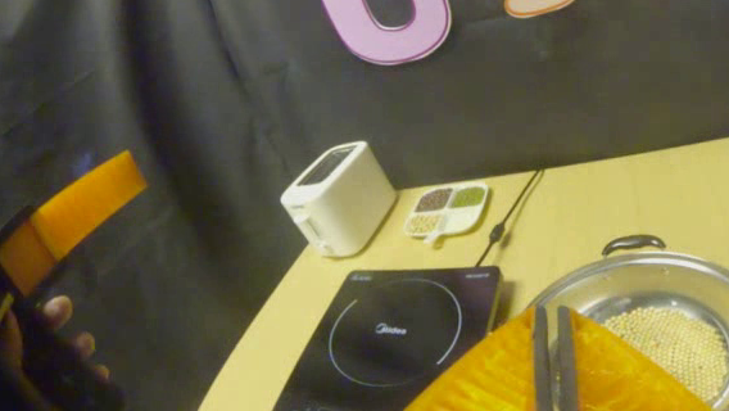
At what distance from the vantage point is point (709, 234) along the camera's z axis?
42.4cm

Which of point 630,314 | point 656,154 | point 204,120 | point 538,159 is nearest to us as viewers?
point 630,314

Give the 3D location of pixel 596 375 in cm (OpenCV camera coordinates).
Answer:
(5.6, 5.6, 9.3)

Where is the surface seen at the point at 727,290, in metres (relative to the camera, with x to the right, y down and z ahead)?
(0.346, 0.120, 0.292)

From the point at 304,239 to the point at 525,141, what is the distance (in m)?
0.594

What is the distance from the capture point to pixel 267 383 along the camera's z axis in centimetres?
62.6

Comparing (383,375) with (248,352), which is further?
(248,352)

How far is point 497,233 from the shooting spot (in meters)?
0.631

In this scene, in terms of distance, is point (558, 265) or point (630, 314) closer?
point (630, 314)

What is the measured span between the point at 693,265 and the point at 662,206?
0.239 meters

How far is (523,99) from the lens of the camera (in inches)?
26.33

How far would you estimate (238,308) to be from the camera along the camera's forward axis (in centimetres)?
101.1

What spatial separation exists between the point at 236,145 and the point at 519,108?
0.609 metres

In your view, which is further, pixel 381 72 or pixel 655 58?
pixel 381 72

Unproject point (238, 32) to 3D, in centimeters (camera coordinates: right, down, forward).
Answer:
(-31.3, -38.8, 81.1)

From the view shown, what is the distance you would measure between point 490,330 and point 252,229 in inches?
27.97

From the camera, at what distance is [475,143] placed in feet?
2.564

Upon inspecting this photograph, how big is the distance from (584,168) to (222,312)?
0.919 meters

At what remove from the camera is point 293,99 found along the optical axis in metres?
0.869

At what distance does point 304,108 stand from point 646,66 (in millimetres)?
685

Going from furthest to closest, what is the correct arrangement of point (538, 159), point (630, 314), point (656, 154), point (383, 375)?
point (538, 159), point (656, 154), point (383, 375), point (630, 314)

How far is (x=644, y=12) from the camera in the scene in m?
0.451

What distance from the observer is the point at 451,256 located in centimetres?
68.6
